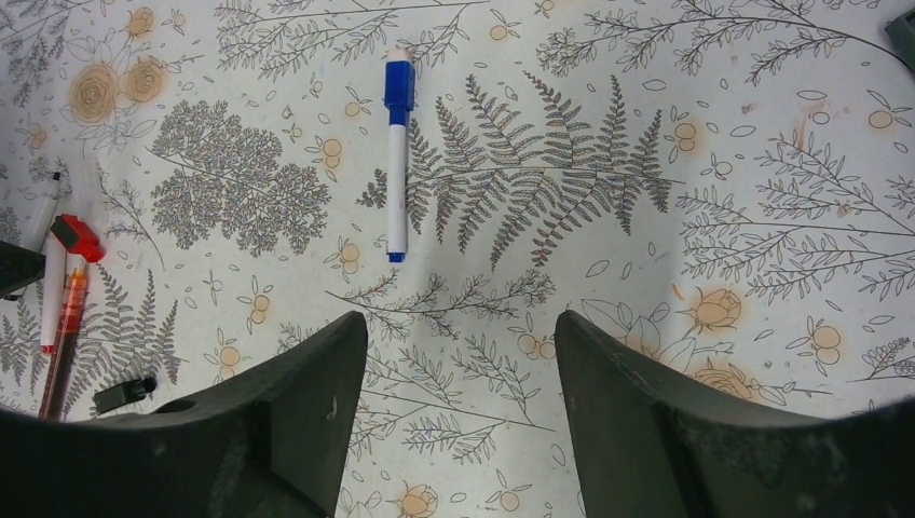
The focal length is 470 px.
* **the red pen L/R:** left
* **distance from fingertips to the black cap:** 233 mm
